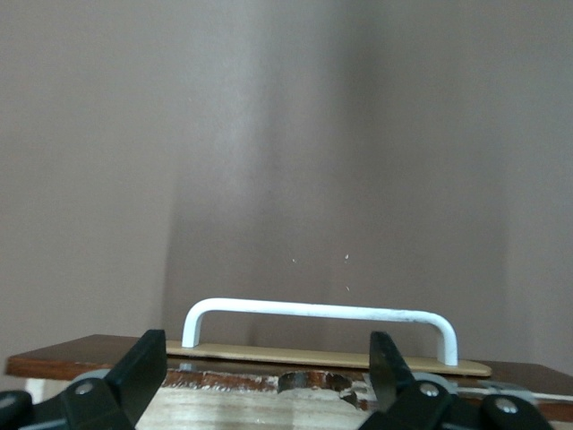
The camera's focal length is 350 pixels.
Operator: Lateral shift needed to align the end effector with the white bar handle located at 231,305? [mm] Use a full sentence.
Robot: I need to move sideways to line up with the white bar handle located at 231,305, and the move is 25 mm left.
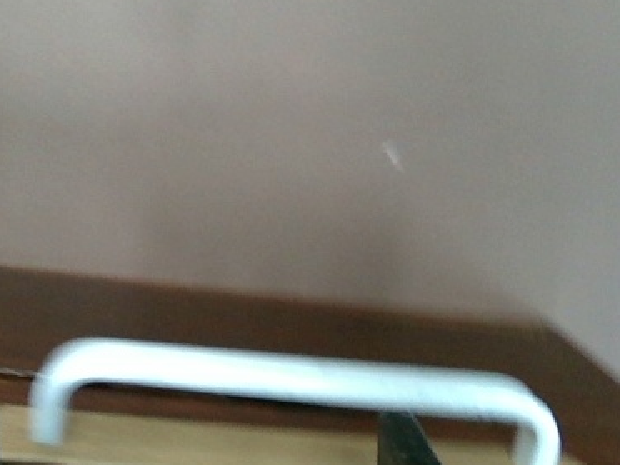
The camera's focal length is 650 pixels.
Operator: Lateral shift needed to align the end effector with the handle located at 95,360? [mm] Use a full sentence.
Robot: I need to move sideways to line up with the handle located at 95,360, and the move is 30 mm left.
